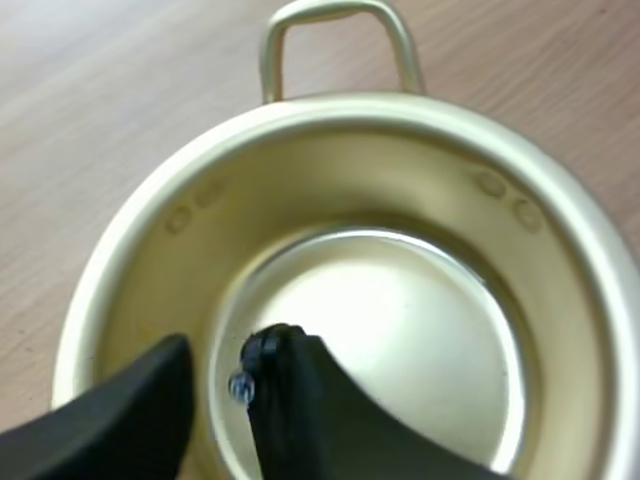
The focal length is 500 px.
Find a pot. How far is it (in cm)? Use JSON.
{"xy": [391, 223], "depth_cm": 19.5}
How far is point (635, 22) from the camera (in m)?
0.229
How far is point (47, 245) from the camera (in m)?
0.266
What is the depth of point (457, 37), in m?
0.253
